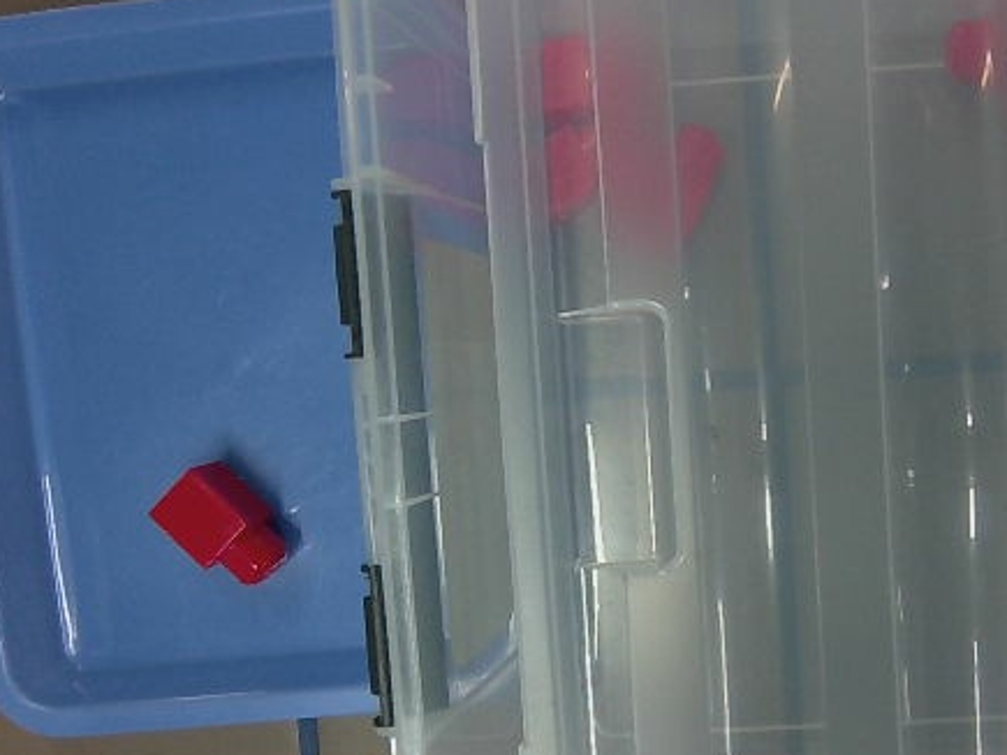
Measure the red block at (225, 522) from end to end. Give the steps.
Real span ≈ 5.9 cm
Edge pixels: (180, 477), (273, 570)
Span in pixels = √((273 - 180)² + (570 - 477)²) = 132 px
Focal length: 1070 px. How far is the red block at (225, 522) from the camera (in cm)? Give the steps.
Distance = focal length · real span / span in pixels = 1070 · 5.9 / 132 = 47.8 cm
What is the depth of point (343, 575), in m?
0.517
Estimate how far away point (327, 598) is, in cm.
51.8
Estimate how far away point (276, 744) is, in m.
0.526
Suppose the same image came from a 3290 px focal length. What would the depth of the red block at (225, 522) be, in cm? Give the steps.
Distance = focal length · real span / span in pixels = 3290 · 5.9 / 132 = 147.1 cm
